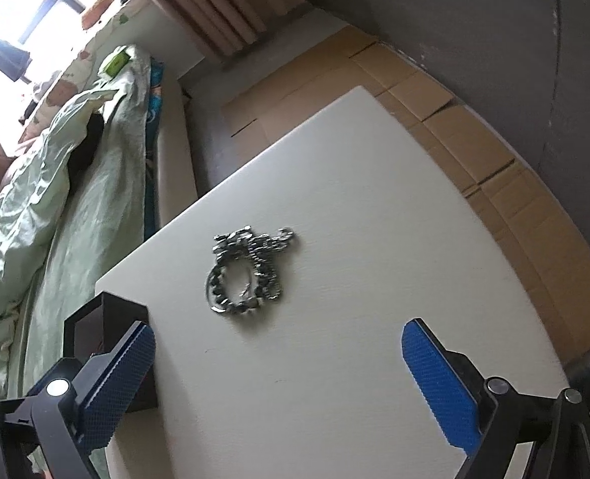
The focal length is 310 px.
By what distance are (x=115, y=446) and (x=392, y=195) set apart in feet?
1.291

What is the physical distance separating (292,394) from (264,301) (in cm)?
7.9

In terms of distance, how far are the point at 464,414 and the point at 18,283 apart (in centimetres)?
93.8

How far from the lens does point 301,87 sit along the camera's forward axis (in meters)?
1.064

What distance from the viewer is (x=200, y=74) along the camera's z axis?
1504mm

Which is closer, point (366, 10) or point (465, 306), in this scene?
point (465, 306)

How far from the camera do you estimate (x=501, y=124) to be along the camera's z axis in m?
0.592

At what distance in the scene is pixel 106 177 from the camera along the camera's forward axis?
1.916 feet

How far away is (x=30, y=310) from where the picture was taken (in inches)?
21.18

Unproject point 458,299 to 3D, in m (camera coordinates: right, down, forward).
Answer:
(0.102, 0.037, 0.172)

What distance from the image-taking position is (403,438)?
15.3 cm

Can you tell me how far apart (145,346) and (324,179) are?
20.2 centimetres

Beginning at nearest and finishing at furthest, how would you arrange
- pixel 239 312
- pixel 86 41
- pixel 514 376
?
pixel 514 376 < pixel 239 312 < pixel 86 41

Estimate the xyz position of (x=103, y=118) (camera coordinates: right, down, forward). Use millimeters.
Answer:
(-540, -345, 708)

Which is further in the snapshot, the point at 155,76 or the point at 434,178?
the point at 155,76

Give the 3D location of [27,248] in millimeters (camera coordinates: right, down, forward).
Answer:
(-665, 24, 557)

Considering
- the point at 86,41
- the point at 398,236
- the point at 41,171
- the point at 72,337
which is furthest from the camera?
the point at 86,41

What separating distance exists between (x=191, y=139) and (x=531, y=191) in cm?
131.0

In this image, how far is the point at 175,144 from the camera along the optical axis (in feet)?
3.193

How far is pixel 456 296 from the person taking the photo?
17.3 centimetres

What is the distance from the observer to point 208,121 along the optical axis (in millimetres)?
1292

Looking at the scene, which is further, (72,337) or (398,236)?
(72,337)

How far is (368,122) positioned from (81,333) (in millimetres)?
399
